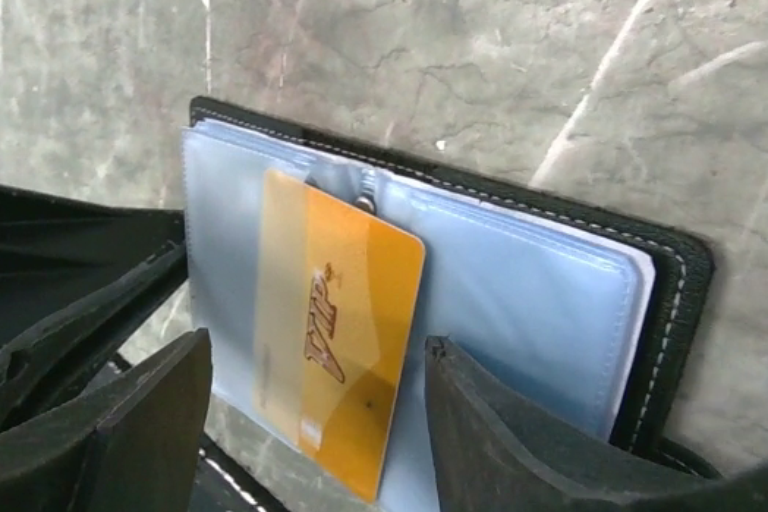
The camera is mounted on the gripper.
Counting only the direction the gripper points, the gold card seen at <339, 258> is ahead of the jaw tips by 0.023 metres.
